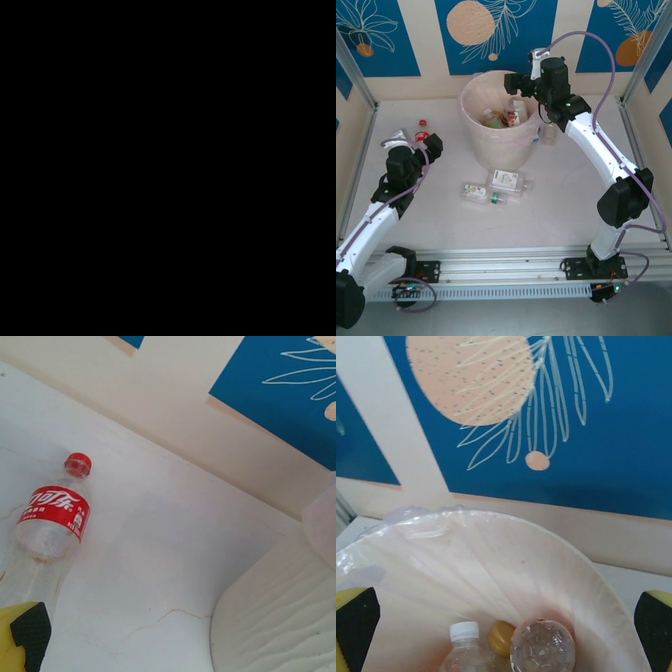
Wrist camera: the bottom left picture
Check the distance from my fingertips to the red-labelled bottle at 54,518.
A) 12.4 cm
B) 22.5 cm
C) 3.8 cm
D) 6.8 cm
B
